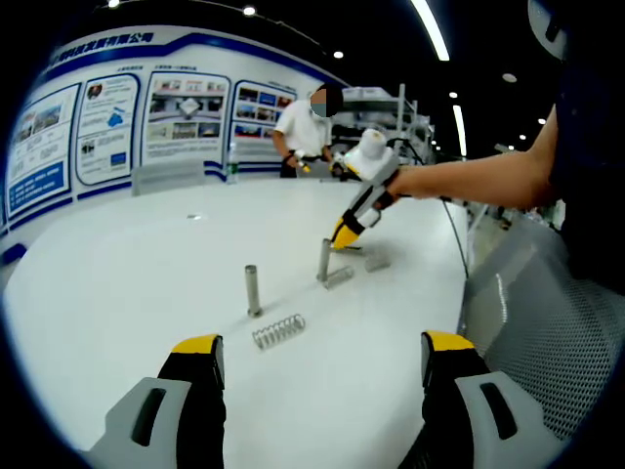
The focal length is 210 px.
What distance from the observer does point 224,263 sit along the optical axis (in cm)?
29.3

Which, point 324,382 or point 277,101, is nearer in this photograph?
point 324,382

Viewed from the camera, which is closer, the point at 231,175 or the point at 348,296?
the point at 348,296

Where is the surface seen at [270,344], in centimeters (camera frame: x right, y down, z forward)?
(-4.4, 9.8, 17.2)

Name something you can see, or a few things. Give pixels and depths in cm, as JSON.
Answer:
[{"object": "person", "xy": [304, 132], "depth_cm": 146.2}]

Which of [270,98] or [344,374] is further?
[270,98]

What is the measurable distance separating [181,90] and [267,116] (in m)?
1.172

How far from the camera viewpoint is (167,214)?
1.562 feet

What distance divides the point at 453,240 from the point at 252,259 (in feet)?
1.767

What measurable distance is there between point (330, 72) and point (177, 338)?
148.84 inches

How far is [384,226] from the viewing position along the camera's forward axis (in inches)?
22.11

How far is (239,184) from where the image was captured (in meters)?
1.027

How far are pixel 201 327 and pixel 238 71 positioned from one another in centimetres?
264.0

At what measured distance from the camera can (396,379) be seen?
0.465 feet

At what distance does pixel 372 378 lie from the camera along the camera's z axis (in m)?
0.144

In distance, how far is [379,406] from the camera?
0.117m

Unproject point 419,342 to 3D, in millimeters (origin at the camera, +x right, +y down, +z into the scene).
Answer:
(108, 109, 183)

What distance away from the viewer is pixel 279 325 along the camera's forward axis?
0.605 feet
